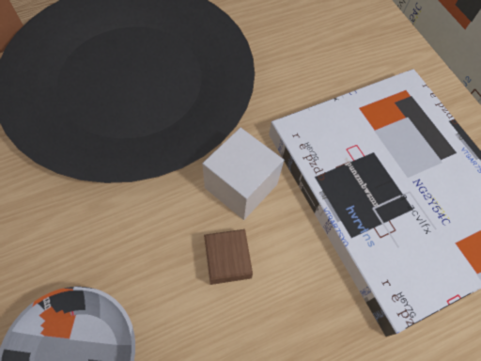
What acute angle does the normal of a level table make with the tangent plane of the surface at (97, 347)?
Approximately 90 degrees
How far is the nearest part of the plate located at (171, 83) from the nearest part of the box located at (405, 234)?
Approximately 2.4 cm
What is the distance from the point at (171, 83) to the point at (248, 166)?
Approximately 13.2 cm
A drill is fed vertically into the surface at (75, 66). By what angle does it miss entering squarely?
Approximately 0 degrees
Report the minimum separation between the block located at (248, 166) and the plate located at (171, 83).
Approximately 1.2 cm
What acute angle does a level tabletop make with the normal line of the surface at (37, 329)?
Approximately 41 degrees
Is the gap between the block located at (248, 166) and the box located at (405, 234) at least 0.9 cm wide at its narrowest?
Yes
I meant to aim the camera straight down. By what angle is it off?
Approximately 27 degrees
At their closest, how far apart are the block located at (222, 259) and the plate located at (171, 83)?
Approximately 5.7 cm
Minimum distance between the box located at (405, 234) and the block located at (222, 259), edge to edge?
Approximately 5.9 cm
